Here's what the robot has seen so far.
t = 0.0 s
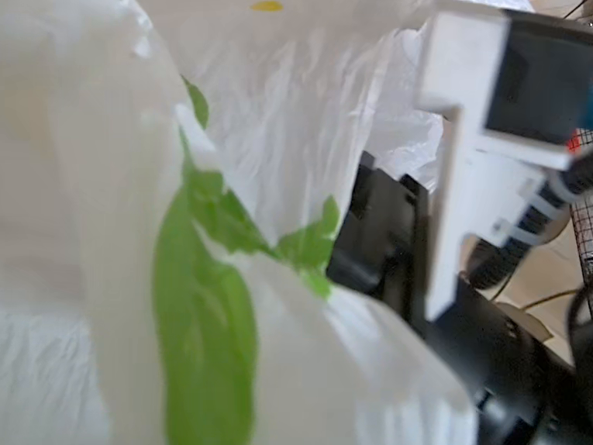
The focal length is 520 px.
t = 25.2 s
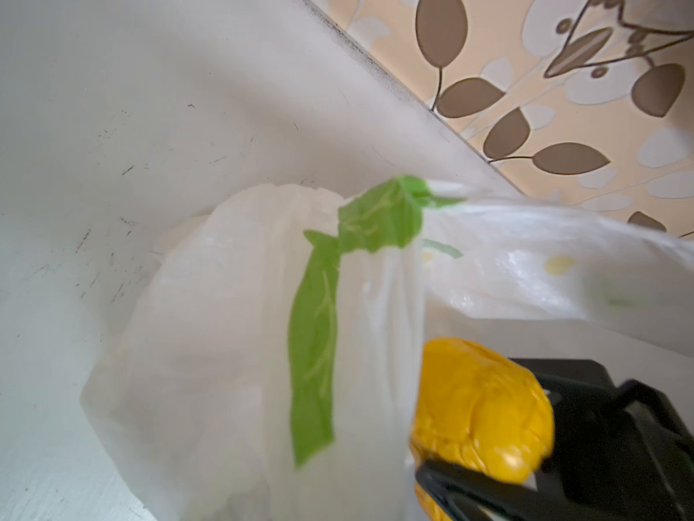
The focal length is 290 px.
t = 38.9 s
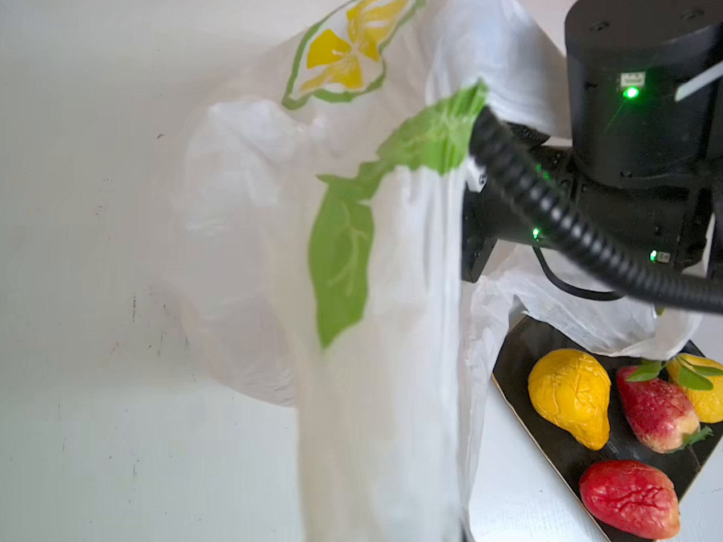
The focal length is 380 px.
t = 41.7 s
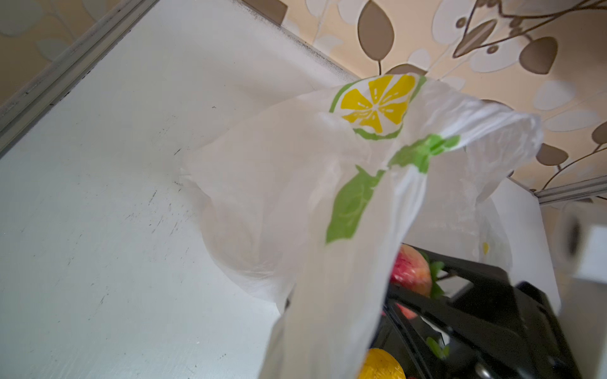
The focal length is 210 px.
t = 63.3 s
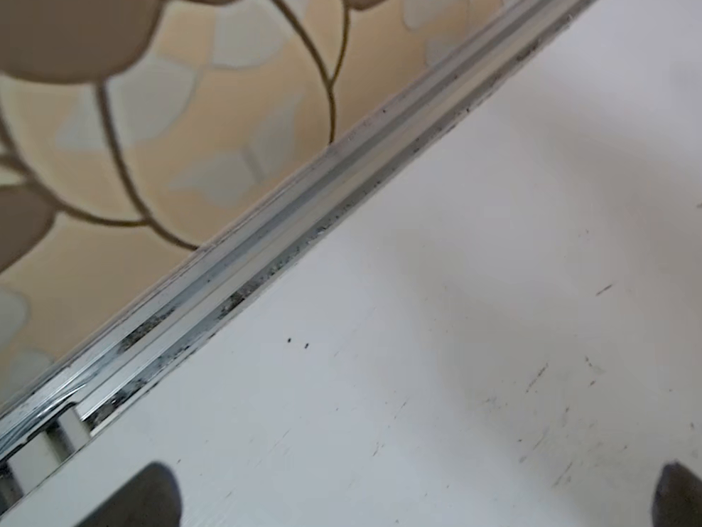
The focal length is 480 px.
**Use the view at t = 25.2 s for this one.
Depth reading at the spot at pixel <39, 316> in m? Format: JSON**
{"value_m": 0.196}

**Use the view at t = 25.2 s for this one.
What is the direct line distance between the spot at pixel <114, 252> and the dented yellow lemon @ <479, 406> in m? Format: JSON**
{"value_m": 0.276}

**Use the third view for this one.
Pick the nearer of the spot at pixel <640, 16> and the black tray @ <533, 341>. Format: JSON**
{"value": "spot at pixel <640, 16>"}

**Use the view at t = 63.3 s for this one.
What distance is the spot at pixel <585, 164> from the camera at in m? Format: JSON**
{"value_m": 0.307}

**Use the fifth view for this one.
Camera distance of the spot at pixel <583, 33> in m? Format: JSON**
{"value_m": 0.344}

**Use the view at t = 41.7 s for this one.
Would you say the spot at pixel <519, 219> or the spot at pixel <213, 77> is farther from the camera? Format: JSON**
{"value": "spot at pixel <519, 219>"}

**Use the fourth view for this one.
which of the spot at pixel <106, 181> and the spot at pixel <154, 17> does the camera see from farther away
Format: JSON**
{"value": "spot at pixel <154, 17>"}

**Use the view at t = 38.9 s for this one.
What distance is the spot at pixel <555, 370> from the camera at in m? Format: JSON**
{"value_m": 0.295}

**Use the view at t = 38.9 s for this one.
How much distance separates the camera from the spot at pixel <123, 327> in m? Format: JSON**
{"value_m": 0.338}

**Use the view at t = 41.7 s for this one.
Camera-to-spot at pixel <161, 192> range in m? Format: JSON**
{"value_m": 0.282}

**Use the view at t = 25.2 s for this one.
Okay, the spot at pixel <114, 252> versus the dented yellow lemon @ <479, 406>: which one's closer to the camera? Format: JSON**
{"value": "dented yellow lemon @ <479, 406>"}

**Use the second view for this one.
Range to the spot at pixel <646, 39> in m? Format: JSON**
{"value_m": 0.393}

